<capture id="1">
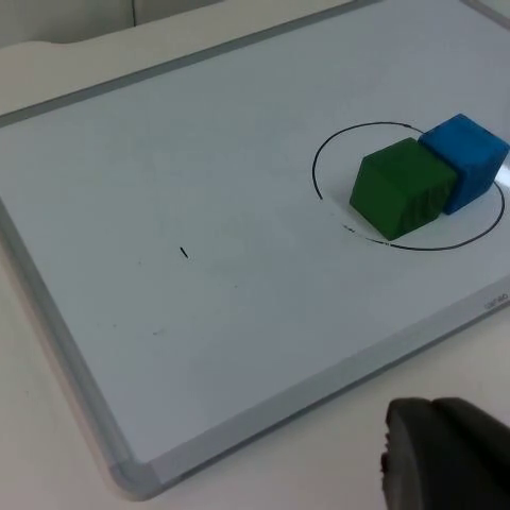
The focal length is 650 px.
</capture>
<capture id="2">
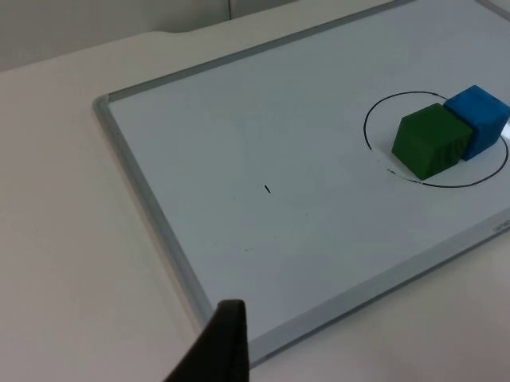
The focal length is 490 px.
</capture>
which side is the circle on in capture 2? right
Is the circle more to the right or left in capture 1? right
